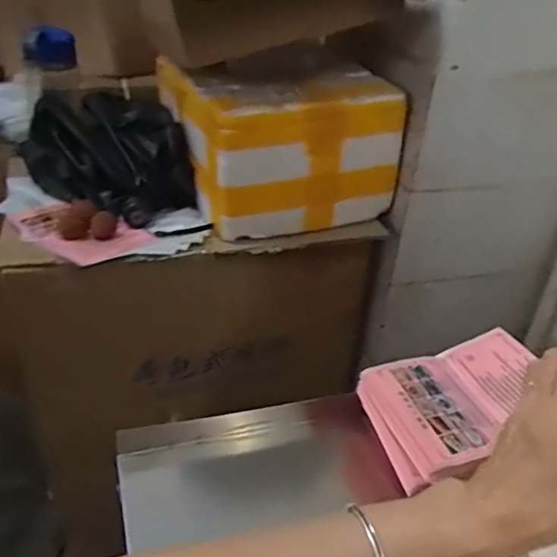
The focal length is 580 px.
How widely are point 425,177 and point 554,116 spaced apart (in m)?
0.175

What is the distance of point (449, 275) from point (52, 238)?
0.556 m

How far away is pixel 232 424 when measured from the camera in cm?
58.2

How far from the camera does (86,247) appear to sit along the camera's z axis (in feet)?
2.331

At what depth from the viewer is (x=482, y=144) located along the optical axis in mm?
751

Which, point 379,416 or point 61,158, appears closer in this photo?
point 379,416

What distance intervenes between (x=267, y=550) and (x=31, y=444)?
2.677 ft

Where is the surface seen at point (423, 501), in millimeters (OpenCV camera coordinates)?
(92, 141, 368)

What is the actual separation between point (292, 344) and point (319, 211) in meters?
0.218

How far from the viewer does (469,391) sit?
567 mm

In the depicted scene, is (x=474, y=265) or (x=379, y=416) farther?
(x=474, y=265)

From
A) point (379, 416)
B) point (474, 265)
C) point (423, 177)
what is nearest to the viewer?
point (379, 416)

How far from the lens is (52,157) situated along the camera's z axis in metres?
0.781

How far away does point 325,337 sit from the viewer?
88.3 cm

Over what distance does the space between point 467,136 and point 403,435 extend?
41.3 cm

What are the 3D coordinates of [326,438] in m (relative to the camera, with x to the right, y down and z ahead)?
(0.051, 0.170, 0.618)

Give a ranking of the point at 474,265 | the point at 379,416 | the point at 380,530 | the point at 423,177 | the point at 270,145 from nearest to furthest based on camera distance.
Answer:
the point at 380,530
the point at 379,416
the point at 270,145
the point at 423,177
the point at 474,265

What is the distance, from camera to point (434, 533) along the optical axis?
344mm

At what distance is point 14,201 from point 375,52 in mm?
514

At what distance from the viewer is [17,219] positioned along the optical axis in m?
0.736

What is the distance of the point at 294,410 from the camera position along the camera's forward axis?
599 mm

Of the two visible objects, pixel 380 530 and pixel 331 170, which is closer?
pixel 380 530

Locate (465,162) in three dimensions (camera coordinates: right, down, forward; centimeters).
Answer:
(24.6, -15.3, 76.5)
